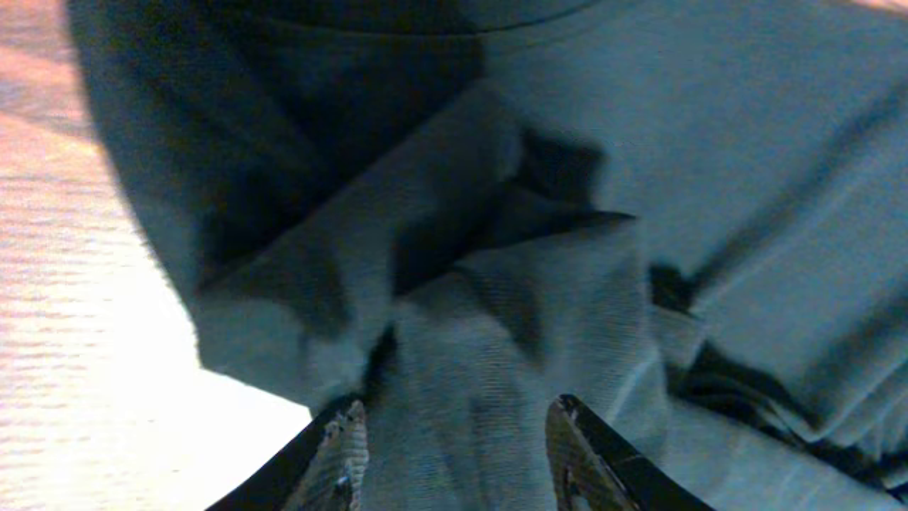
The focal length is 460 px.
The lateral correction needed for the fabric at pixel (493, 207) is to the right.
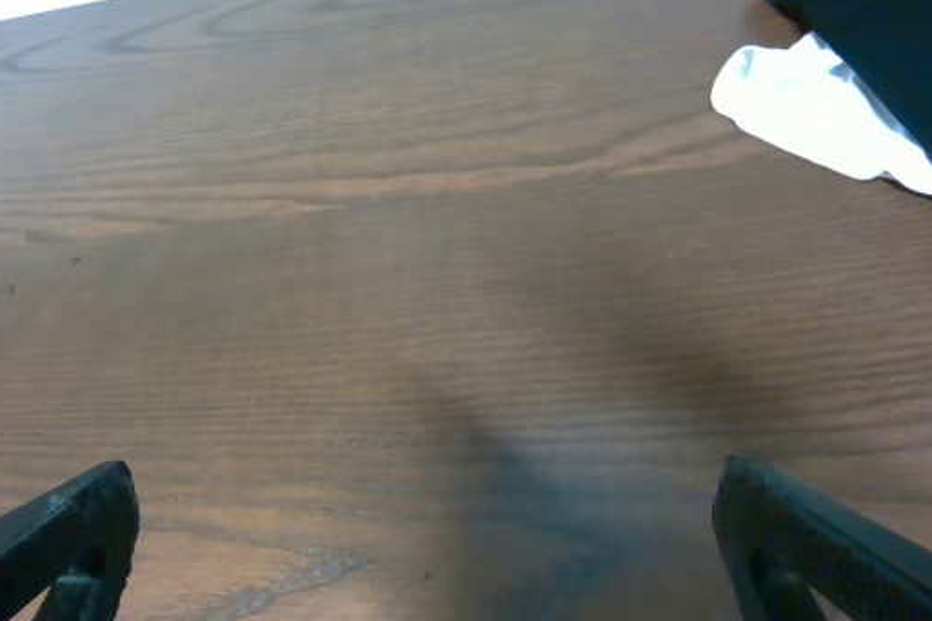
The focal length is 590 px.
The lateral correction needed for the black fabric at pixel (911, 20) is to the right.
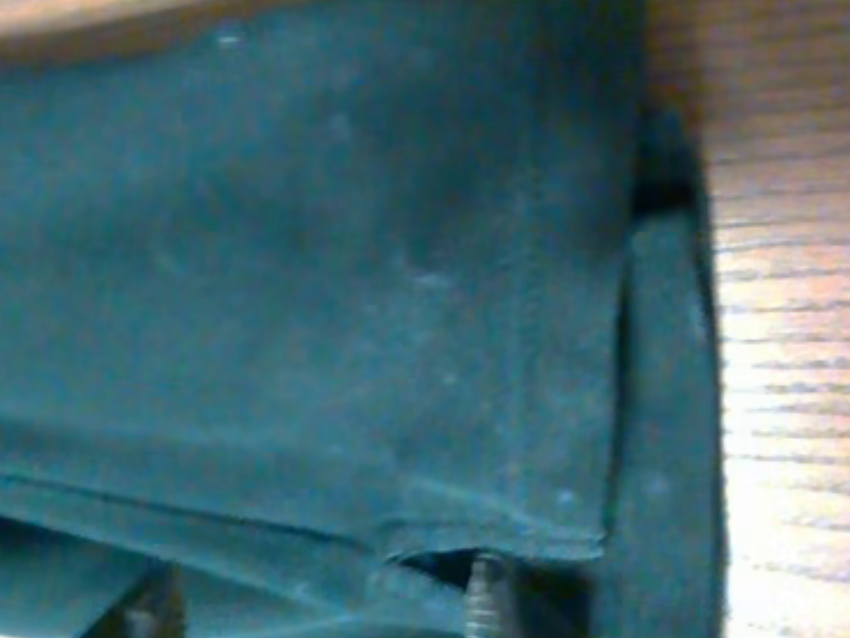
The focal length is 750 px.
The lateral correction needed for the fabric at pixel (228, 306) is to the left.
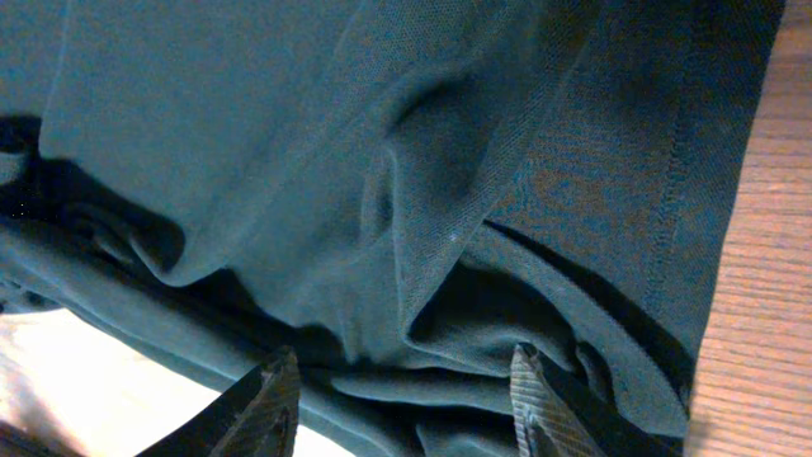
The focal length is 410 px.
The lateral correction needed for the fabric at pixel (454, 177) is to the right.
